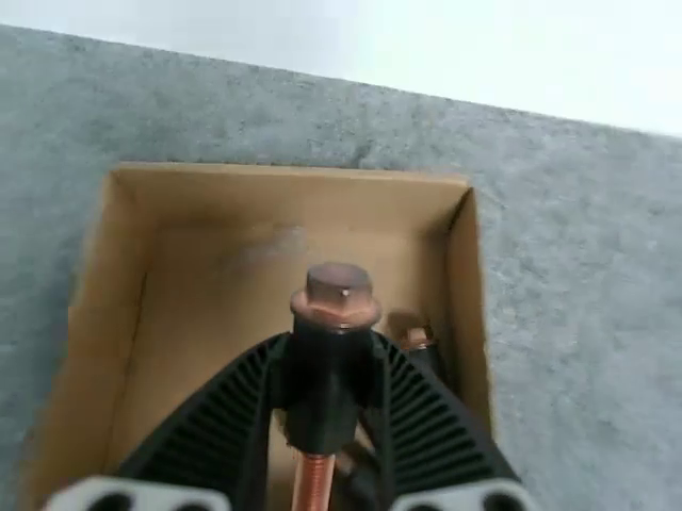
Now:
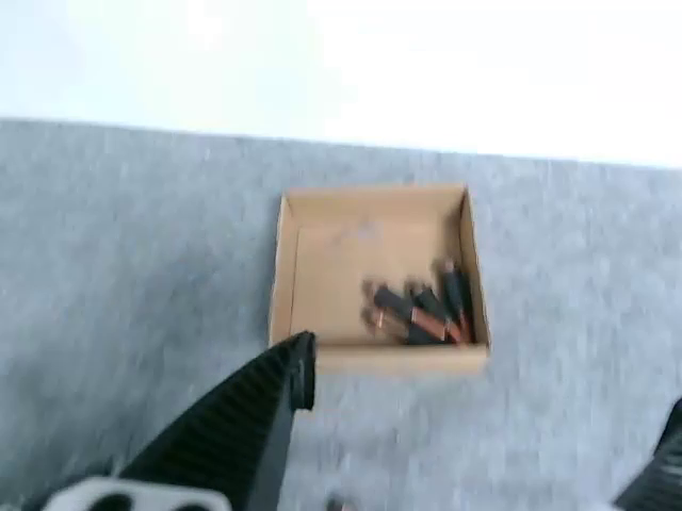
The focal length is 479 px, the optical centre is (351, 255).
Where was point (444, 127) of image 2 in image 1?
[434, 55]
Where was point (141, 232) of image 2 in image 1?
out of view
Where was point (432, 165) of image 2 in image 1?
[406, 123]
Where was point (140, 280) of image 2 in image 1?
out of view
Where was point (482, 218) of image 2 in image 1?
[487, 231]
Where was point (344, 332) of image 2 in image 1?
hidden
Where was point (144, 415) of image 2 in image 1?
out of view
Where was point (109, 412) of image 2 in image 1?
out of view
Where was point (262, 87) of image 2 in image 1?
out of view
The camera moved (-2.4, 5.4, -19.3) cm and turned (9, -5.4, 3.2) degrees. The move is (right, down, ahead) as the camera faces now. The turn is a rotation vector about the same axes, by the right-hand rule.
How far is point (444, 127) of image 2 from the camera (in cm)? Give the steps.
Match in image 1: (434, 55)
Lens distortion: small
Corrected for the turn = (434, 55) rotated by (-9, 5.4, -3.2) degrees = (467, 130)
Parallax in x = 467 - 444 = 23 px
Pixels from centre = 467 - 351 = 116 px
Depth = (focal length * move right - pixels from centre * move ahead) / parallax = (479 * (-2.4) - 116 * (-19.3)) / 23 = (-1149.6 - (-2238.8)) / 23 = 1089.2 / 23 = 47.4 cm
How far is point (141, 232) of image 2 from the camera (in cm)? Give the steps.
Match in image 1: out of view, so can't triangulate
Estimated depth: about 45.7 cm
